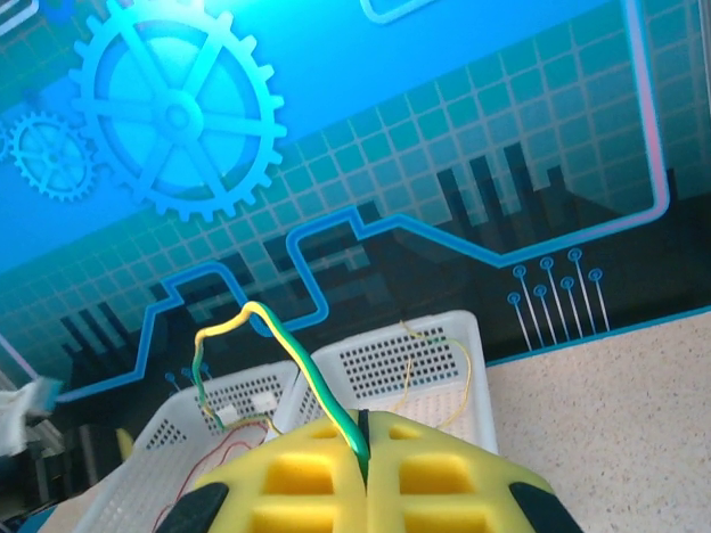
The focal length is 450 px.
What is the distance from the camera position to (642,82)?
0.485 m

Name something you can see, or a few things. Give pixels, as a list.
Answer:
- green-and-yellow cable [285, 345]

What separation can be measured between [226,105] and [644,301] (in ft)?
2.011

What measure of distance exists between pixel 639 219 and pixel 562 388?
0.772 feet

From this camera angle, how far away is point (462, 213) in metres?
0.583

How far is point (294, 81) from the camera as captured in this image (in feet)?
1.769

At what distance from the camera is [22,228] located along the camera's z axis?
0.690m

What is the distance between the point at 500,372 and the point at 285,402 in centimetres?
30.5

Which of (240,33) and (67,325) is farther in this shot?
(67,325)

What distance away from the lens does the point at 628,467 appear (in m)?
0.441

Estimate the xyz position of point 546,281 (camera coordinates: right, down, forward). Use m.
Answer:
(0.262, 0.021, 0.607)

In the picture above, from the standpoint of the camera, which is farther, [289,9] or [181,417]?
[181,417]

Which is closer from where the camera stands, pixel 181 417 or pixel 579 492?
pixel 579 492

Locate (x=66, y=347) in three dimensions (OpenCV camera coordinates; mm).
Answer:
(-513, 145, 789)

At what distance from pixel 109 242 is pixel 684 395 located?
0.783 meters

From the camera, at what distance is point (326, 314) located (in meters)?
0.681

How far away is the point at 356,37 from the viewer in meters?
0.508

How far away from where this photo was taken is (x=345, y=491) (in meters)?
0.062
